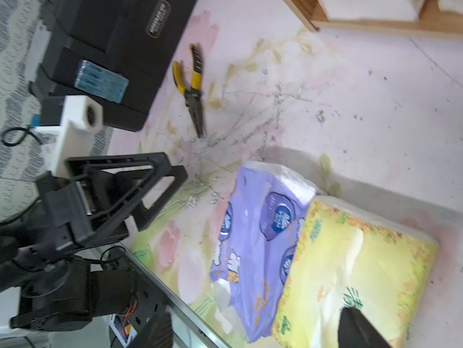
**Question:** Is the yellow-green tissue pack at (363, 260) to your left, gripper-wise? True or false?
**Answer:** false

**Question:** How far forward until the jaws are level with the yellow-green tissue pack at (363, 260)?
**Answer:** 91 mm

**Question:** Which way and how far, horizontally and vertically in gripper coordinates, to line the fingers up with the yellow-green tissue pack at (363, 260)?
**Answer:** right: 79 mm, down: 60 mm

